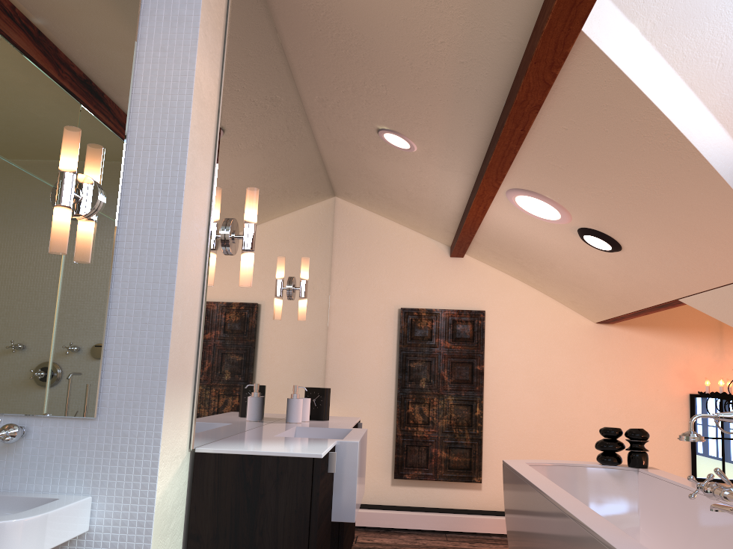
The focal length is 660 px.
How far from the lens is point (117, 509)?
1.62 metres

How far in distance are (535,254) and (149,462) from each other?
123 inches

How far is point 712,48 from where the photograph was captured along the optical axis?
7.03 feet

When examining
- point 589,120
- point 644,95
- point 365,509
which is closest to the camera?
point 644,95

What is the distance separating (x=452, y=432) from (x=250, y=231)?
10.6ft

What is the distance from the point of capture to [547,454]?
16.1 feet

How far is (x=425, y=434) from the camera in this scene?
4927 millimetres

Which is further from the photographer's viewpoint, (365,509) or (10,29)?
(365,509)

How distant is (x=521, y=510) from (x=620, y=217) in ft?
4.64

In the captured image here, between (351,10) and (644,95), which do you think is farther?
(351,10)

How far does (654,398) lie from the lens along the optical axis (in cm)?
494

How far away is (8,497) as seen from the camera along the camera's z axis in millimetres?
1586

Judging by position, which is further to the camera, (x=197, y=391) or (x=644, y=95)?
(x=644, y=95)

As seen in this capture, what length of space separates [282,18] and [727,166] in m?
1.78

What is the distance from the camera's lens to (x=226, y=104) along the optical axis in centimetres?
210

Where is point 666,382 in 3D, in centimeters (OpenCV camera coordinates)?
(225, 81, 495)

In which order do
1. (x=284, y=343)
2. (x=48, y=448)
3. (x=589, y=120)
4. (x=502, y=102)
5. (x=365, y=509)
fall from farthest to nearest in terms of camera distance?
(x=365, y=509) → (x=284, y=343) → (x=502, y=102) → (x=589, y=120) → (x=48, y=448)

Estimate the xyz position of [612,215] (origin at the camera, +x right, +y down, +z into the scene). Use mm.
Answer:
(1121, -268, 3035)

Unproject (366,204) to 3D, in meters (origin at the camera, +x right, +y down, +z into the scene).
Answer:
(0.00, -0.54, 5.14)

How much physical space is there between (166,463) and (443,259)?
3.74 m

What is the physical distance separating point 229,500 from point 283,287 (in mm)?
1446

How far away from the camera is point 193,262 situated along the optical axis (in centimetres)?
185

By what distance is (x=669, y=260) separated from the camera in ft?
10.3
